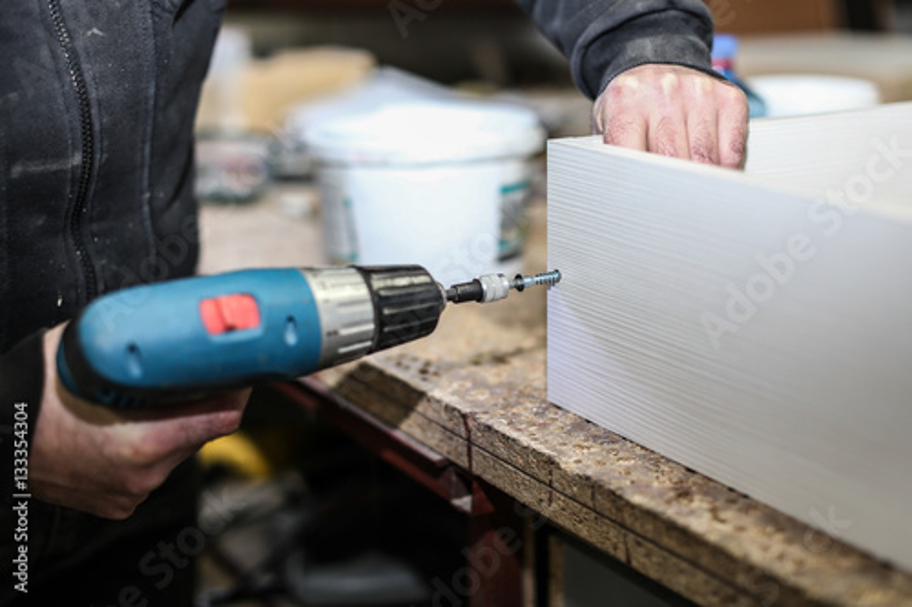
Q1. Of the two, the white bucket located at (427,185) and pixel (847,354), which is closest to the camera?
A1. pixel (847,354)

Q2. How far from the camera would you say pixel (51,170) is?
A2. 123.0 cm

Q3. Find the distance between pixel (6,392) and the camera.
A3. 107.2 cm

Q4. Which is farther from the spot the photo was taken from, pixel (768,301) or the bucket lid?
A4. the bucket lid

